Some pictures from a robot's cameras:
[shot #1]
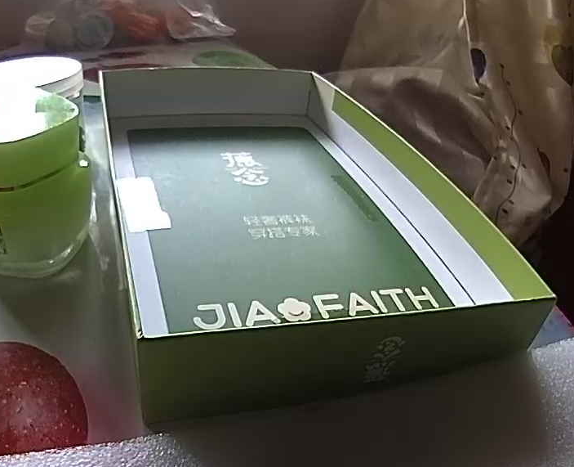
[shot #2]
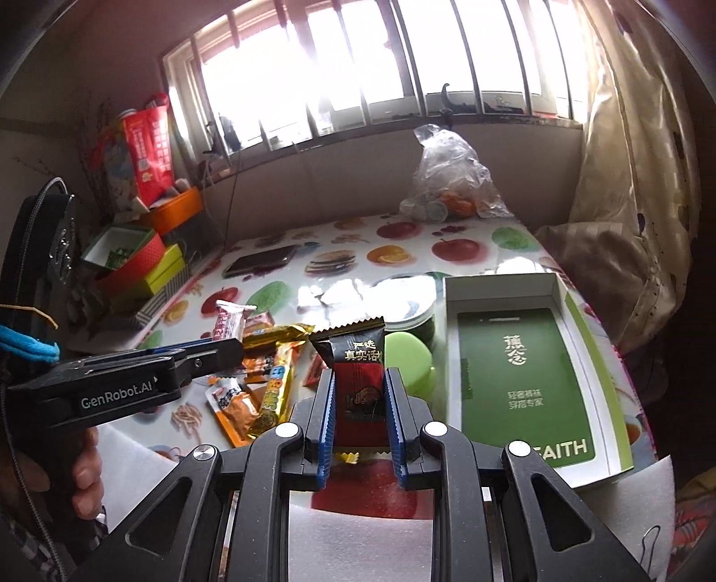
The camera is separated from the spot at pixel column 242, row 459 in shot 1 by 12.4 cm.
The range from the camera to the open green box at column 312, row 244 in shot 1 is 22.3 cm.
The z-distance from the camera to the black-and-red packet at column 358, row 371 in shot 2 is 11.8 cm.
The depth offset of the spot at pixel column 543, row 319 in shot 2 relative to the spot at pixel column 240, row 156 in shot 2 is -39.6 cm.
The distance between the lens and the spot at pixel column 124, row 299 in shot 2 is 54.2 cm.
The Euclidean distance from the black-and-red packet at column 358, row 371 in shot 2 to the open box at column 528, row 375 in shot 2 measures 19.0 cm.
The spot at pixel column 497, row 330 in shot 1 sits 16.1 cm from the camera.
